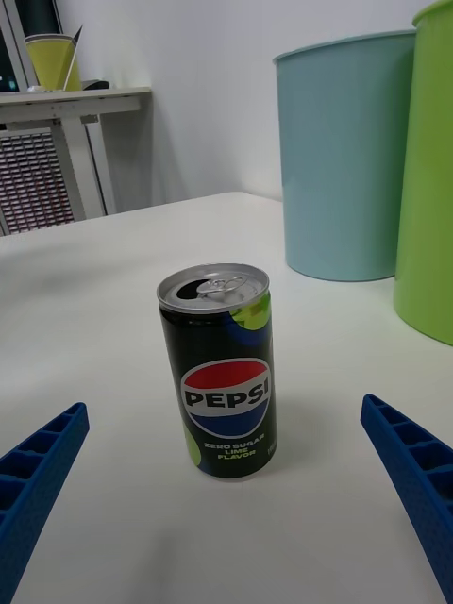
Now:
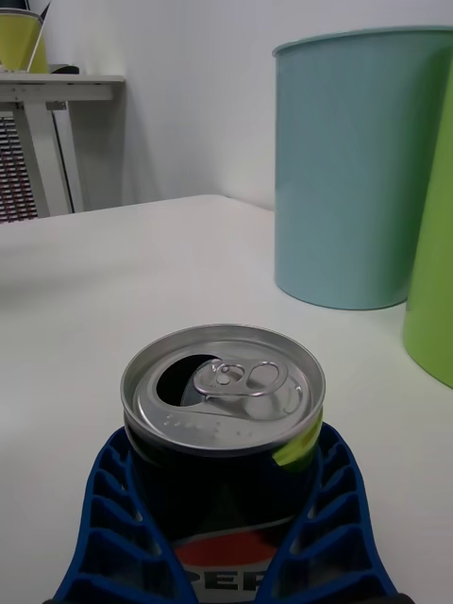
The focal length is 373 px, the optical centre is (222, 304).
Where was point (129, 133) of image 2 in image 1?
[157, 140]
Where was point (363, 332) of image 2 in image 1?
[360, 299]
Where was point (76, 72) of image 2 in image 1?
[107, 86]
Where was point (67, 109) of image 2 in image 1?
[99, 122]
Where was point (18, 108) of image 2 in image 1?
[55, 123]
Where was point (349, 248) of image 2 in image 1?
[346, 227]
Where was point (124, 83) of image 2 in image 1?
[150, 93]
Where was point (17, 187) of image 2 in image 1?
[55, 197]
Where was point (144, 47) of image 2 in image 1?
[168, 59]
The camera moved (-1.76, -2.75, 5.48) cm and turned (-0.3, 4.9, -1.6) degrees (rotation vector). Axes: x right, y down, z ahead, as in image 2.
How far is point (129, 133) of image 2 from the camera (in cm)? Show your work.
Match in image 1: (157, 140)
Lens distortion: small
Corrected for the turn = (157, 140) rotated by (0.3, -4.9, 1.6) degrees = (128, 132)
Shift in x = 128 - 129 = -1 px, too small to triangulate
Depth by eye ≈ 137.3 cm
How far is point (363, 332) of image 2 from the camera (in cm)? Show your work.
Match in image 1: (360, 299)
Lens distortion: small
Corrected for the turn = (360, 299) rotated by (0.3, -4.9, 1.6) degrees = (325, 301)
Shift in x = 325 - 363 = -38 px
Pixels from centre = 325 - 222 = 103 px
Depth = (focal length * move right - pixels from centre * move ahead) / shift = (373 * (-1.76) - 103 * 5.48) / (-38) = (-656.48 - 564.44) / (-38) = -1220.92 / (-38) = 32.1 cm
